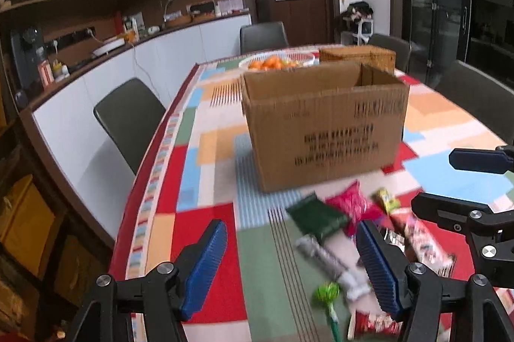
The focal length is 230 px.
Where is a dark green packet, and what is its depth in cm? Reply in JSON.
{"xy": [317, 219], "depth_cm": 29.6}
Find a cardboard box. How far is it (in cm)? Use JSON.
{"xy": [332, 120], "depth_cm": 29.7}
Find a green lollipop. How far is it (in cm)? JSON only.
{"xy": [328, 292], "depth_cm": 21.4}
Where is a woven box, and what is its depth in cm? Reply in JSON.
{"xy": [378, 57], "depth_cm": 69.9}
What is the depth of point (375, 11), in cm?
189.5
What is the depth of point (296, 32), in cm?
234.2
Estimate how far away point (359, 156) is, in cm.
34.7
